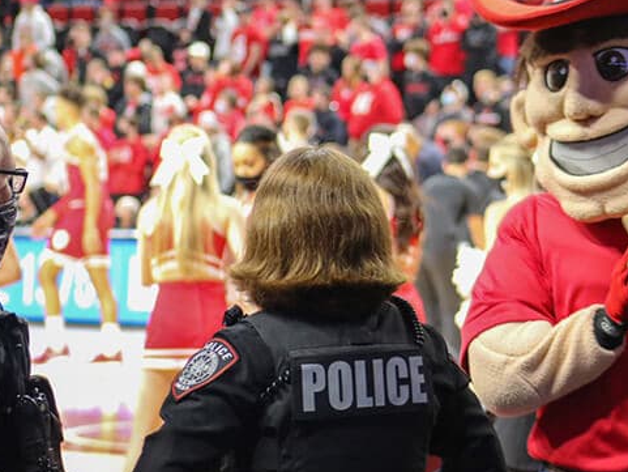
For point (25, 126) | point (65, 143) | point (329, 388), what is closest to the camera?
point (329, 388)

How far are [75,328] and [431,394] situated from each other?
9180mm

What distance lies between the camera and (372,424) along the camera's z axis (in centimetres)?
260

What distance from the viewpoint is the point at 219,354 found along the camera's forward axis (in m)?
2.53

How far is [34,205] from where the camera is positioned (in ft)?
45.6

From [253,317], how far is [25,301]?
9.66m

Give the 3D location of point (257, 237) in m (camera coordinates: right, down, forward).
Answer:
(-0.10, 0.00, 2.62)

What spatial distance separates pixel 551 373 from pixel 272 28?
14016mm

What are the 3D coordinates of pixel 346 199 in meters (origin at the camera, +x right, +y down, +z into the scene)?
(0.06, -0.07, 2.62)

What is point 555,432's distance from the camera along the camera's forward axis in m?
2.97

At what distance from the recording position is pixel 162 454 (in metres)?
2.50

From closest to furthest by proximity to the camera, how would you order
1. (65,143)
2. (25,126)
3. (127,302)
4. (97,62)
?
(65,143) < (127,302) < (25,126) < (97,62)

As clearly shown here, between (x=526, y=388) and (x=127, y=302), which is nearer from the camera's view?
(x=526, y=388)

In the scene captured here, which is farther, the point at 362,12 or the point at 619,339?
the point at 362,12

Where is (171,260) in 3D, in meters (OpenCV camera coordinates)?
(-0.57, 0.10, 5.89)

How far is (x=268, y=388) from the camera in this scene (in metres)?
2.54

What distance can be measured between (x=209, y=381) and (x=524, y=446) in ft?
8.09

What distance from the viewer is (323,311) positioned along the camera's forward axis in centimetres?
262

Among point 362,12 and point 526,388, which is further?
point 362,12

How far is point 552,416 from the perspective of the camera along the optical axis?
9.79 ft

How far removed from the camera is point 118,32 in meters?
18.0

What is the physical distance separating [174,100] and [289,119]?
4.89 m

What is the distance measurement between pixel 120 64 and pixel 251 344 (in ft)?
49.9
